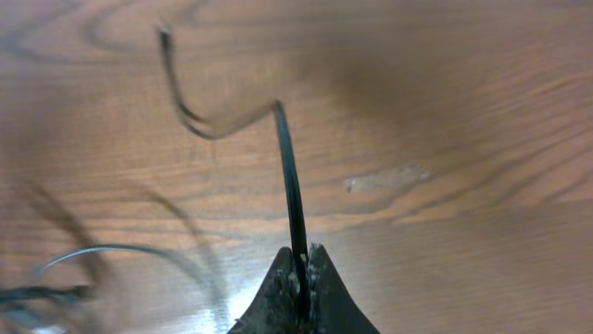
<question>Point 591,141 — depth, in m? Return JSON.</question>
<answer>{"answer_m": 0.291}</answer>
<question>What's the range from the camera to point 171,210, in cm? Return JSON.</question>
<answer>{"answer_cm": 30.5}</answer>
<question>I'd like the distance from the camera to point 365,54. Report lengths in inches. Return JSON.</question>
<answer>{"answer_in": 12.2}</answer>
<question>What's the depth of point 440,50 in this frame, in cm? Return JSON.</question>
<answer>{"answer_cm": 30.6}</answer>
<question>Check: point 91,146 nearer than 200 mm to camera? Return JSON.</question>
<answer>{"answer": false}</answer>
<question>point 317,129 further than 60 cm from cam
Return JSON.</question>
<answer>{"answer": false}</answer>
